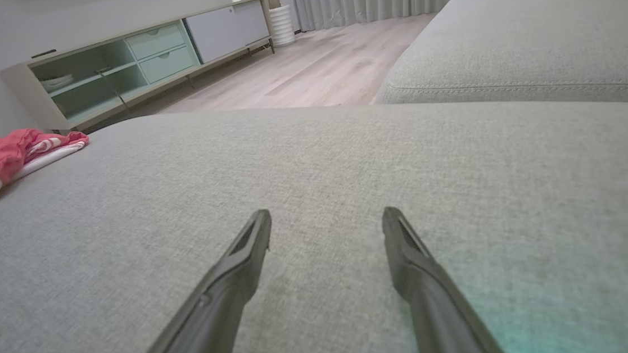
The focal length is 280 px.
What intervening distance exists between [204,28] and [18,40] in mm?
1084

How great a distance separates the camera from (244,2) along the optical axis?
247.6 centimetres

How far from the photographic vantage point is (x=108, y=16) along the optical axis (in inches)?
75.56

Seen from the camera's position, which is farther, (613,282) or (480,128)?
(480,128)

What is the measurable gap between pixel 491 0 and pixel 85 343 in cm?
89.2

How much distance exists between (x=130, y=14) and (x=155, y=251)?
2.556m

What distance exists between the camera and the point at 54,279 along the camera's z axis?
139 millimetres

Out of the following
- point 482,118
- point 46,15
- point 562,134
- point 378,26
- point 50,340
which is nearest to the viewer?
point 50,340

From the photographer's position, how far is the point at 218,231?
0.136 m

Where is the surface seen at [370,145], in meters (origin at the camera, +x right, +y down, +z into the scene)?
(0.036, -0.020, 0.177)

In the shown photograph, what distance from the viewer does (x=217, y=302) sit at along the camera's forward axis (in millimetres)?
68

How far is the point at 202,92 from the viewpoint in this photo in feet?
7.023

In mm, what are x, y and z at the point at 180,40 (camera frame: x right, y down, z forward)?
(-932, -953, 2013)

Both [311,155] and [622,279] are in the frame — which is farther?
[311,155]

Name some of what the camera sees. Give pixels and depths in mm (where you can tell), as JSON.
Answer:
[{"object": "low cabinet", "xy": [130, 59], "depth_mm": 1790}, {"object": "garment", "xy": [2, 158]}]

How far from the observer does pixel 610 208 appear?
96 millimetres

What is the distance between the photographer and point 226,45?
2.363 m

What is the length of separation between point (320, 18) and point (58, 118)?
9.826 feet
